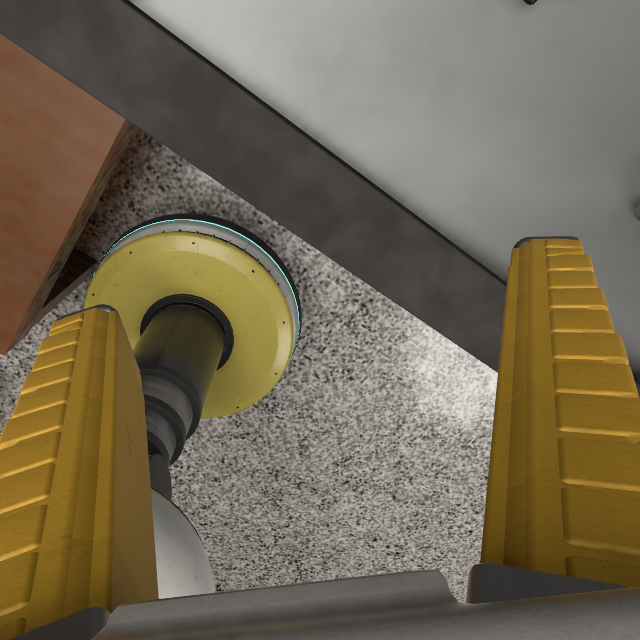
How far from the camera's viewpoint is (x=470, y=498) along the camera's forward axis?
1.668 metres

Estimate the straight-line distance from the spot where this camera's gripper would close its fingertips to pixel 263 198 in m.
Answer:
0.278

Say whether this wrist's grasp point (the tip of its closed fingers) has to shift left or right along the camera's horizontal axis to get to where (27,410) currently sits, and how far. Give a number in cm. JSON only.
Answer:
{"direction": "left", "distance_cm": 6.0}

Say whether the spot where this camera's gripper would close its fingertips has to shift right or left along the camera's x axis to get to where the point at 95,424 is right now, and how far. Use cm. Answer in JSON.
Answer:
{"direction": "left", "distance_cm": 4.4}

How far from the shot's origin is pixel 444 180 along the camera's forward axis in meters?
0.443

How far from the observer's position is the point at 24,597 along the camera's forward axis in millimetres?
67

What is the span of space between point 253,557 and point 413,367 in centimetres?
90.4

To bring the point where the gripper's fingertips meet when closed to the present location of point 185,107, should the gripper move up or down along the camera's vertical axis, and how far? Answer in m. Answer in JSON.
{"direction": "up", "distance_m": 0.158}

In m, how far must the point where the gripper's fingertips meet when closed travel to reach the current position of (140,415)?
0.061

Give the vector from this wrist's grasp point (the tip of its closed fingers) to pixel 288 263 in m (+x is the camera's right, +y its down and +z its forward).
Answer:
(-0.078, -0.140, 1.154)

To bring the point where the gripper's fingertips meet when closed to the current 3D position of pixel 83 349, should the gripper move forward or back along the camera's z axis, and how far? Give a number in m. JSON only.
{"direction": "back", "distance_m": 0.033}

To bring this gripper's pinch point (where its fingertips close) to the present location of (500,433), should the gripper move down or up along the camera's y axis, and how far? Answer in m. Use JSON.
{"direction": "down", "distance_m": 0.021}

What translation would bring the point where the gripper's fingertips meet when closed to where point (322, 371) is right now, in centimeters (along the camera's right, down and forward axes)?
(0.8, 14.7, 129.4)

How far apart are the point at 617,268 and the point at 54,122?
0.794 meters

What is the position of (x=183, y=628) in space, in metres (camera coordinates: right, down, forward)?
(-0.014, 0.031, 0.053)

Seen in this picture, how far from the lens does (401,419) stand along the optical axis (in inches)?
60.37

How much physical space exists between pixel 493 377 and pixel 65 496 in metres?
1.488

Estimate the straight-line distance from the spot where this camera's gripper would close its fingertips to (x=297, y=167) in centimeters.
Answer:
27.3

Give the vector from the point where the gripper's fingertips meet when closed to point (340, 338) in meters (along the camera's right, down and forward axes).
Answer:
(0.057, 0.053, 1.247)

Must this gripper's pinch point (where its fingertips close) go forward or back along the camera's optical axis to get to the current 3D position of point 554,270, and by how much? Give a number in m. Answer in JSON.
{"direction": "back", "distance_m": 0.038}
